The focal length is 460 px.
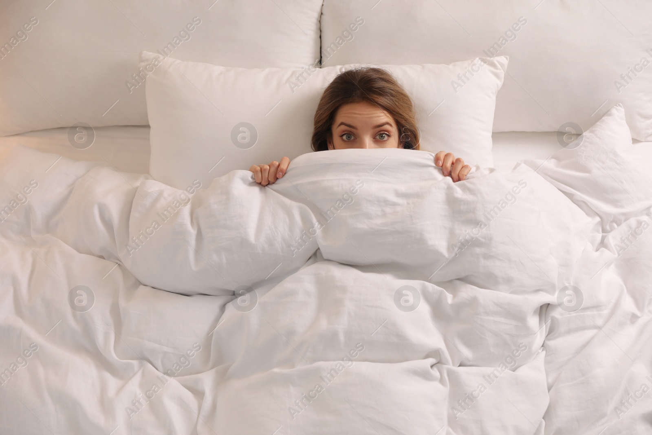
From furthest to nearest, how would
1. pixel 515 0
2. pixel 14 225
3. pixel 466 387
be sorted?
1. pixel 515 0
2. pixel 14 225
3. pixel 466 387

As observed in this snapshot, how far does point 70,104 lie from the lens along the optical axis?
1.47m

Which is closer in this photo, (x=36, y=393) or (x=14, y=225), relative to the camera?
(x=36, y=393)

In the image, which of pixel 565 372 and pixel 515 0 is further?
pixel 515 0

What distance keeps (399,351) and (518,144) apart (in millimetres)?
960

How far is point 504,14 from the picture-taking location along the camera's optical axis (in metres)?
1.36

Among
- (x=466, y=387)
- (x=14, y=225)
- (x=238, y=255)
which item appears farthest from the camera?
(x=14, y=225)

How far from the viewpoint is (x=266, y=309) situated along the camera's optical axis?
0.90 m

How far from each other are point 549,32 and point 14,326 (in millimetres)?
1553

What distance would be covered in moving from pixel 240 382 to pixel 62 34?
1227mm

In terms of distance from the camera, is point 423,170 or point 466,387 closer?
point 466,387

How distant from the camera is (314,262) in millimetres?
986

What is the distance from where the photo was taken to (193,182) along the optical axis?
1.28 metres

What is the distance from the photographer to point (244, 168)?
128 centimetres

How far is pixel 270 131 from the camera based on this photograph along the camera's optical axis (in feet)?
4.20

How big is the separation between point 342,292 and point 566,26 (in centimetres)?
109

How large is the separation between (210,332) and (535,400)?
24.5 inches

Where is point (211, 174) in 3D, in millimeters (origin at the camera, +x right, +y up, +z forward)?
(-320, 119, 1277)

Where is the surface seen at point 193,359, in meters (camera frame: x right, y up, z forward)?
(-0.26, -0.28, 0.90)

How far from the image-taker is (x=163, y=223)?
3.36 feet

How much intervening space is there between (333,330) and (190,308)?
32cm

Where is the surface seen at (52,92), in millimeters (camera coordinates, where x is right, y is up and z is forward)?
(-865, 396, 1451)

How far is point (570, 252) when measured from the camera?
0.99 meters
